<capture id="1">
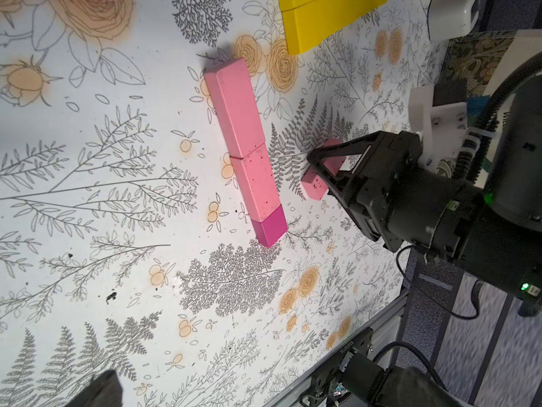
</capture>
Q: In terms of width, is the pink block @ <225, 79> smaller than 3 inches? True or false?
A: True
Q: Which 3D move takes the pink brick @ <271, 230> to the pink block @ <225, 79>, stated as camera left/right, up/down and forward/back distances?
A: 1.4 inches left / 3.9 inches up / 2.9 inches back
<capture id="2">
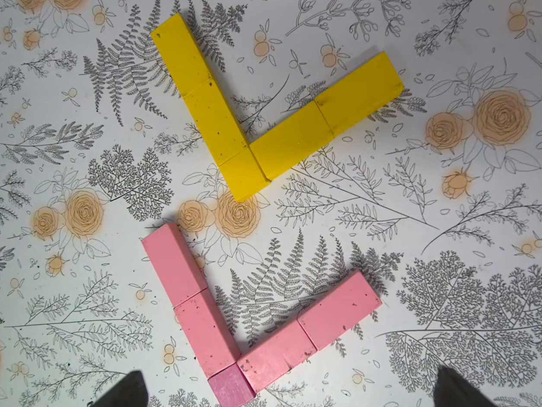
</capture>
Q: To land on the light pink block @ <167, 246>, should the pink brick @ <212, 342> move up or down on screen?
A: Up
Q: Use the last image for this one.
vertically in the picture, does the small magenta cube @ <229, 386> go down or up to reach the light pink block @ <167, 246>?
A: Up
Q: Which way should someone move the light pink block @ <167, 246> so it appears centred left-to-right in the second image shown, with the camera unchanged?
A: Right
